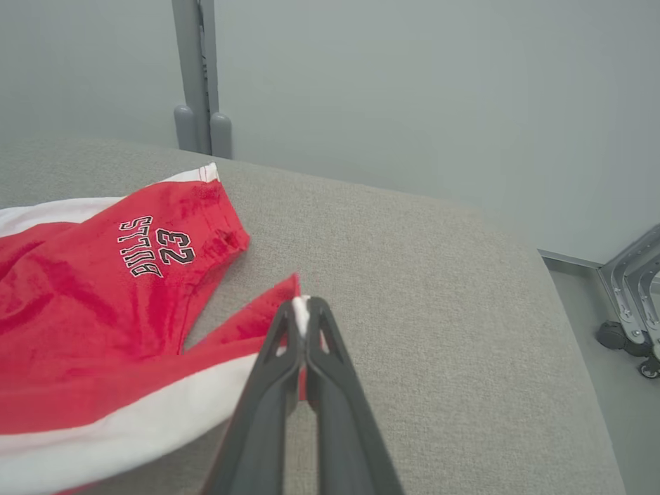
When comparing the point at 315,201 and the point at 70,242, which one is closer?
the point at 70,242

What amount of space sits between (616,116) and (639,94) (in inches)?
1.61

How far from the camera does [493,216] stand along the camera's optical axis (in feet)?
1.45

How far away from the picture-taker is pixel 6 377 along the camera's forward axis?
18.4 cm

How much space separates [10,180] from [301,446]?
0.36m

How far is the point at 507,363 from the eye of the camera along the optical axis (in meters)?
0.30

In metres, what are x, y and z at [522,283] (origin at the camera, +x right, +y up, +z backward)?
(0.199, -0.037, -0.375)

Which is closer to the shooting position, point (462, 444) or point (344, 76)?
point (462, 444)

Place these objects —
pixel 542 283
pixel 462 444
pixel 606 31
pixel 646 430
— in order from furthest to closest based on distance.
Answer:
pixel 646 430 > pixel 606 31 > pixel 542 283 > pixel 462 444

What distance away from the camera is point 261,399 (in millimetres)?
66

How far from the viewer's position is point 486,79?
596 millimetres

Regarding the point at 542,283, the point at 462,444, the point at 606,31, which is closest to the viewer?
the point at 462,444

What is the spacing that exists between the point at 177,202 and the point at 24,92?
646 millimetres

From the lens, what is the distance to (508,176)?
728 mm

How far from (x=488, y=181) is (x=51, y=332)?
0.76 meters

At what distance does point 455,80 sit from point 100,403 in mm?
645

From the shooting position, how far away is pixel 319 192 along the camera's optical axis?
15.87 inches

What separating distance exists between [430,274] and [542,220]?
0.59 metres

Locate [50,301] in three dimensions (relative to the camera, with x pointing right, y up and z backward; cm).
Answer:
(-19.9, -3.8, -22.5)

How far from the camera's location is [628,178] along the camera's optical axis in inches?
27.73

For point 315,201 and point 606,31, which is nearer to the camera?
point 315,201

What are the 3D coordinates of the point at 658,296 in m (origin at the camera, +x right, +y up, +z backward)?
(0.862, -0.129, -0.952)

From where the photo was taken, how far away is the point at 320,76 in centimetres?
61.0
